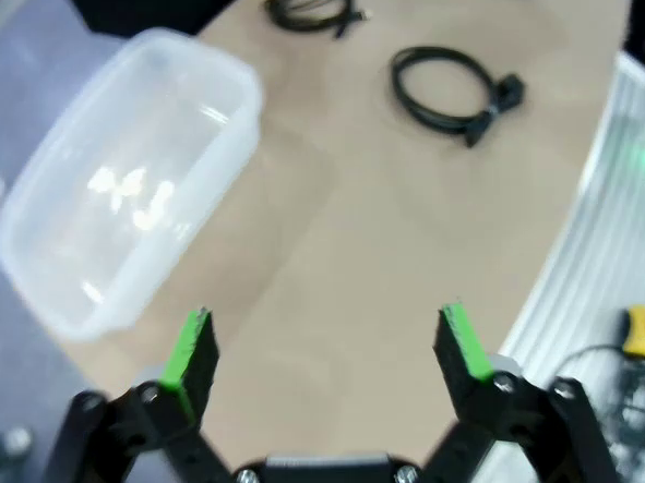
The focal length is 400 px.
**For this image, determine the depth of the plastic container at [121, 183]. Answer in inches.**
19 inches

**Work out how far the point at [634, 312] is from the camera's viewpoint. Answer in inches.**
20 inches

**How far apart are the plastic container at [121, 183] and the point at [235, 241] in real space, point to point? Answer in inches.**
7 inches

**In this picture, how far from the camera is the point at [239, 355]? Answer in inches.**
17 inches

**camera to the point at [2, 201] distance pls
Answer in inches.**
61 inches

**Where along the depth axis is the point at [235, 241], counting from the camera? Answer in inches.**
18 inches

